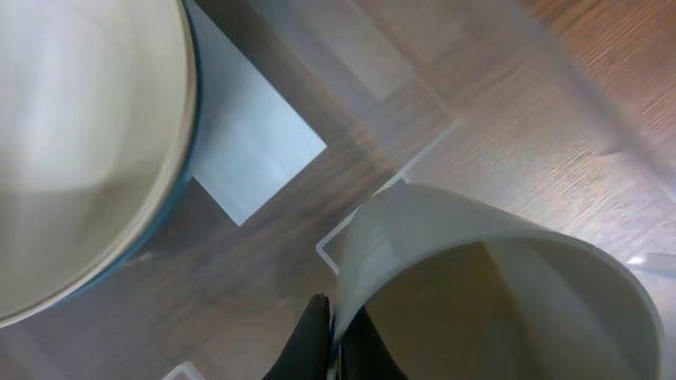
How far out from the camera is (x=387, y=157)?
213 mm

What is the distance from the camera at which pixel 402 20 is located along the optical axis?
21.8 centimetres

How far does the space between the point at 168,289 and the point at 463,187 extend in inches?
7.49

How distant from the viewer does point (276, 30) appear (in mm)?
213

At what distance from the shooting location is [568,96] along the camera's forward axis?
220 millimetres

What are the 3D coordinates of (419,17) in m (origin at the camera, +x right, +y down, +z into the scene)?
(0.052, -0.111, 0.218)

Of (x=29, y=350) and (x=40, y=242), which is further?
(x=29, y=350)

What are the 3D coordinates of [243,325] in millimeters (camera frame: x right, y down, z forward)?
(-57, 81, 205)

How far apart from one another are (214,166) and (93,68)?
0.261ft

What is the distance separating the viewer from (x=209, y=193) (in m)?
0.20

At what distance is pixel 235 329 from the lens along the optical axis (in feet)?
0.67

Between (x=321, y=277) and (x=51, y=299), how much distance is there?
0.13 metres

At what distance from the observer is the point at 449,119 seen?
0.709 ft

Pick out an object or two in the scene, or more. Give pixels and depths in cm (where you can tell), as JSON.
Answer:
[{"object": "white label", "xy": [248, 137], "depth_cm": 20.6}, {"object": "pale cup", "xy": [496, 285]}]

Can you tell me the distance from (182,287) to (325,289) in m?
0.09

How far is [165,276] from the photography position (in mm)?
204
